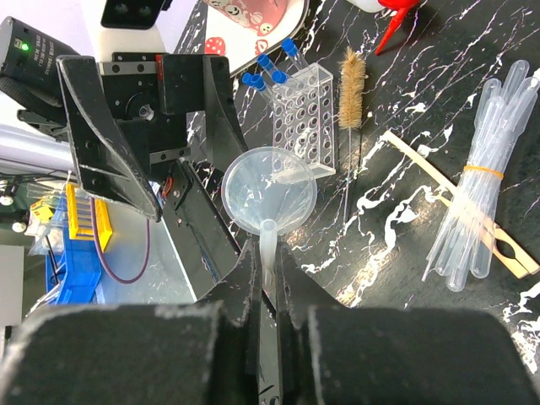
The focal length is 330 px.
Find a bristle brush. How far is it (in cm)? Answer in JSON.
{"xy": [353, 65], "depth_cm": 37.2}
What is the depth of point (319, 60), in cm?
43.9
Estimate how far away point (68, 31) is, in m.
0.70
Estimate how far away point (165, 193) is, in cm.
67.1
